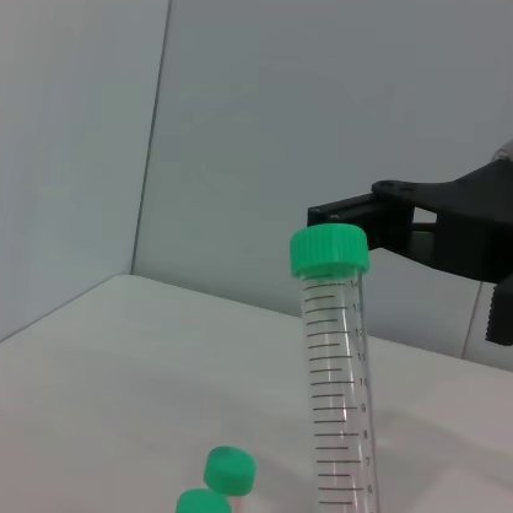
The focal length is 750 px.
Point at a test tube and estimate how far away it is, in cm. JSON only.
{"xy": [231, 466], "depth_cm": 30.4}
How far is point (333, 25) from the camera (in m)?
0.789
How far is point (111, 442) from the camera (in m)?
0.530
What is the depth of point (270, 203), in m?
0.848
